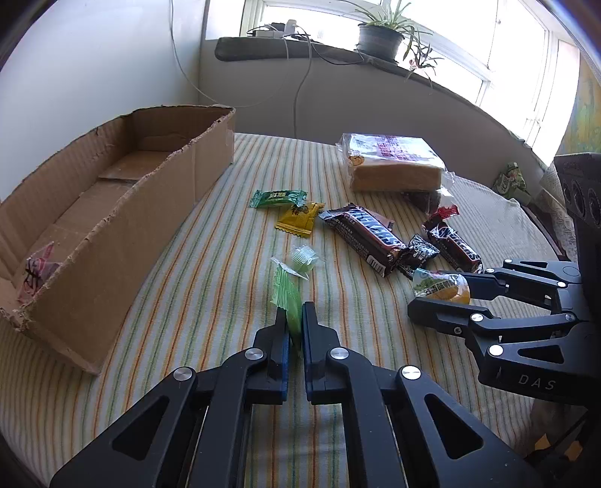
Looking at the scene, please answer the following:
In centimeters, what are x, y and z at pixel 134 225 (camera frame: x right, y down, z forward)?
(-8.2, -1.3, 9.6)

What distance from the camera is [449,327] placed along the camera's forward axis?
0.10 metres

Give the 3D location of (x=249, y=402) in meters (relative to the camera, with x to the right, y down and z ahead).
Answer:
(-0.016, 0.053, 0.066)

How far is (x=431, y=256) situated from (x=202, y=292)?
0.576 ft

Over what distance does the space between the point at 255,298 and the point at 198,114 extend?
0.708 ft

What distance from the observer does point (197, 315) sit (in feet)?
0.38

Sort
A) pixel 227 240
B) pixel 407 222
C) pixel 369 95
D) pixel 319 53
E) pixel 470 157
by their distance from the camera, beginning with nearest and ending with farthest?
pixel 227 240 → pixel 407 222 → pixel 319 53 → pixel 369 95 → pixel 470 157

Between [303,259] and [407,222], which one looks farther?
[407,222]

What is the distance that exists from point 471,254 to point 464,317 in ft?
0.35

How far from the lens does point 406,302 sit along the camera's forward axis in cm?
14.3

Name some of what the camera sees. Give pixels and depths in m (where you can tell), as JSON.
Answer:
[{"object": "long cardboard box", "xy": [113, 210], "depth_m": 0.077}, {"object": "green wrapped snack", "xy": [286, 296], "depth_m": 0.115}, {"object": "pink snack", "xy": [36, 266]}]

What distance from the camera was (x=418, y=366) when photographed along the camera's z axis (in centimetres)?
11.0

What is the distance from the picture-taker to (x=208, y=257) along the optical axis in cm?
14.5

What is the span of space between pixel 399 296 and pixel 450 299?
3.7cm

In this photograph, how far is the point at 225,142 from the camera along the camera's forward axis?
19.5 centimetres

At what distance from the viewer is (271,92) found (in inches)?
20.78

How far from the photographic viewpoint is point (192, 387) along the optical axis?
2.39 inches

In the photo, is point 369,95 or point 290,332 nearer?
point 290,332
